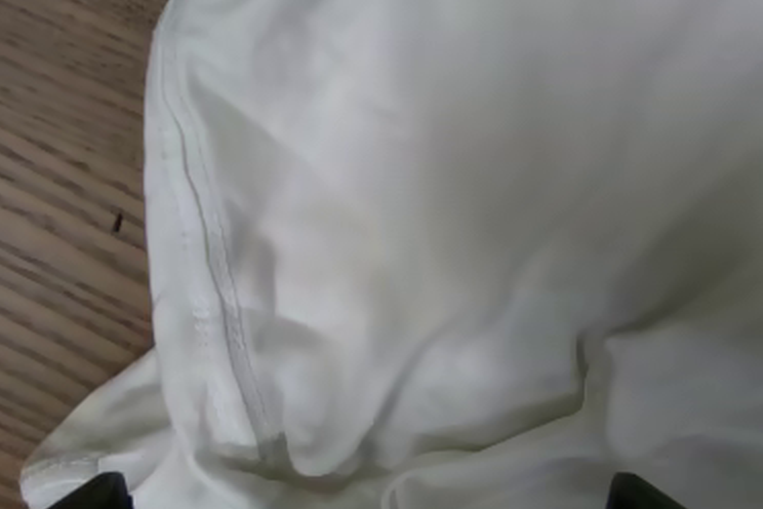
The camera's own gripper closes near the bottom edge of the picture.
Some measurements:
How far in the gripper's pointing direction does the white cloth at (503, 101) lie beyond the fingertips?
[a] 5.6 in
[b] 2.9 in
b
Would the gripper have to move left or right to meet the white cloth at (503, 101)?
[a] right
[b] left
a
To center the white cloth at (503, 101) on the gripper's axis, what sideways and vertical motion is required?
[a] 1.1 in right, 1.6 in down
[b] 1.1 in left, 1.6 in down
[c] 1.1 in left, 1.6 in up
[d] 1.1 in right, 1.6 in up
d
